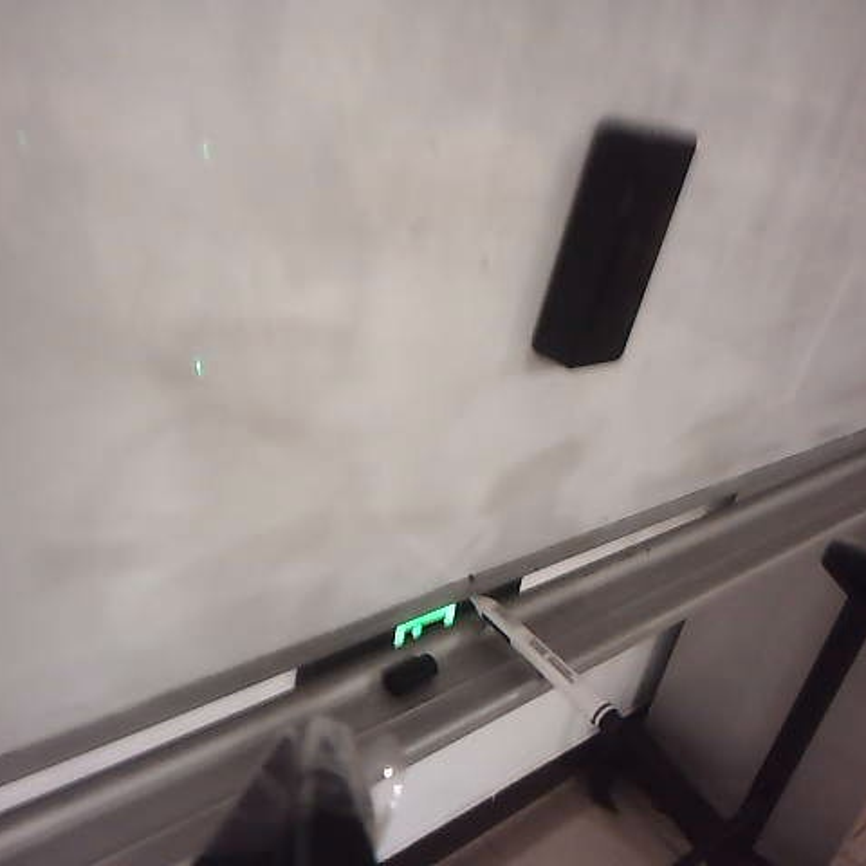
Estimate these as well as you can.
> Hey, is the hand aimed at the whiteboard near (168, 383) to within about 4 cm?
no
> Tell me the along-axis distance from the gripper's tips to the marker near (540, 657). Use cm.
30.7 cm
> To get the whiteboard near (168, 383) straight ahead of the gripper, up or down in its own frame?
down
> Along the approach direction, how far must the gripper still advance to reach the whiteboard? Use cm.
22.0 cm
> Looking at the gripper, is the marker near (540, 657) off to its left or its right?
right
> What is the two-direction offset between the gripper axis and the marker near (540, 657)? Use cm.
right 10.5 cm, down 28.1 cm
